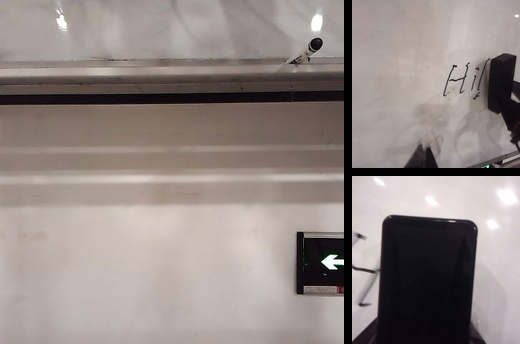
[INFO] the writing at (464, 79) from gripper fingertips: 26.6 cm
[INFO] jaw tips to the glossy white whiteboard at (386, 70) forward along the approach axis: 18.1 cm
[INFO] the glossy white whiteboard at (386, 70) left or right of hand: Left
